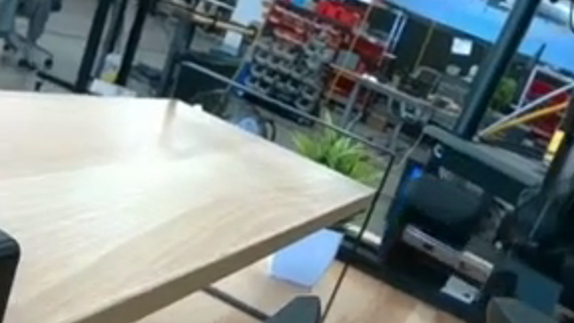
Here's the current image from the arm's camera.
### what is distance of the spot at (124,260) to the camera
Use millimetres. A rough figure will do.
239 mm, roughly.

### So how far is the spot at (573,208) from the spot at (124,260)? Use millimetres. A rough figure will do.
It's about 187 mm.

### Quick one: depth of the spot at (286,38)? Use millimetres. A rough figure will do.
Roughly 3638 mm.

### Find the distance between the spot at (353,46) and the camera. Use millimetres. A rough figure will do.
Looks like 3627 mm.

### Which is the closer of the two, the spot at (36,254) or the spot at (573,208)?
That would be the spot at (36,254).

